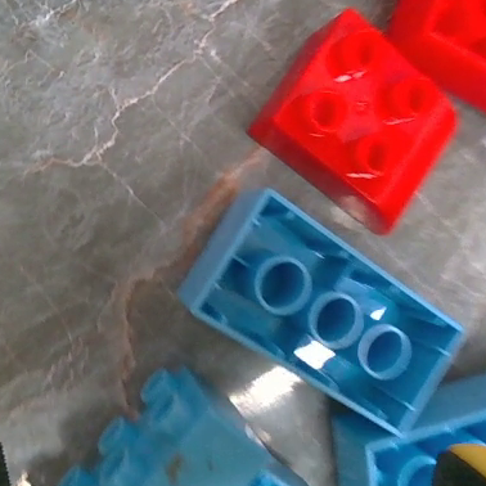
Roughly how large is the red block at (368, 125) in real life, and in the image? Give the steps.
Actual span ≈ 4.2 cm
Endpoints: (292, 66), (427, 171)
Span in pixels = √((427 - 292)² + (171 - 66)²) = 171 px
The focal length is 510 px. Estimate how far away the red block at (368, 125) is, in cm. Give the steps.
Depth = focal length × actual span / span in pixels = 510 × 4.2 / 171 = 12.5 cm
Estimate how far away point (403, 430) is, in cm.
12.5
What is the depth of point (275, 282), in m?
0.12
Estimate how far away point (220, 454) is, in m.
0.10
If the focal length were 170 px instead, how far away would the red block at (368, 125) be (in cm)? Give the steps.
Depth = focal length × actual span / span in pixels = 170 × 4.2 / 171 = 4.2 cm
